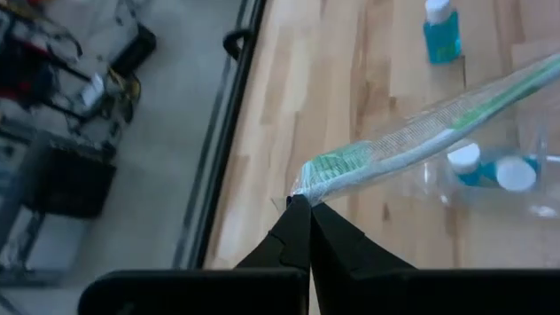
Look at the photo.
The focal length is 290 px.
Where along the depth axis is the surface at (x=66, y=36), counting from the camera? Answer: 284.4 cm
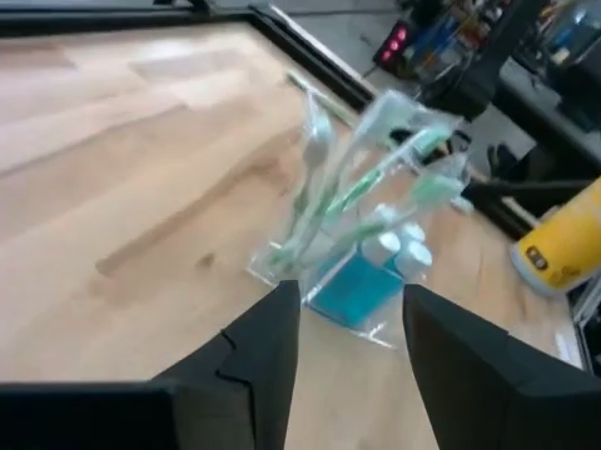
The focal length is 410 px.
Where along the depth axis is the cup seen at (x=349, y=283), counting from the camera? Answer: 30.1 cm
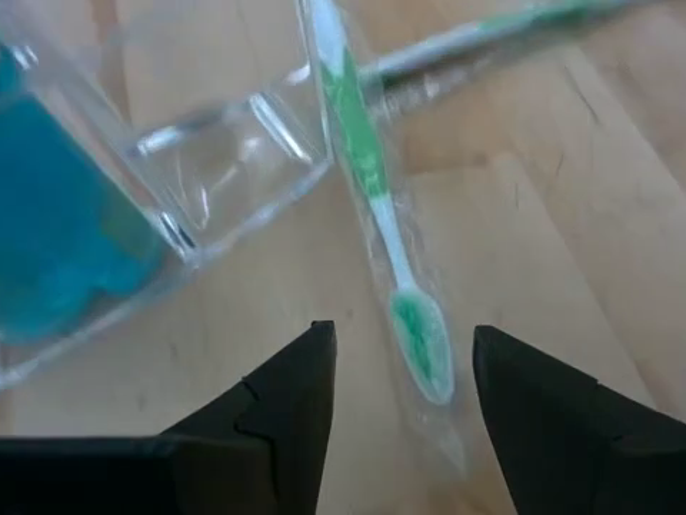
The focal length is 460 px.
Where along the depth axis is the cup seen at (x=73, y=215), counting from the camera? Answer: 11.5 cm
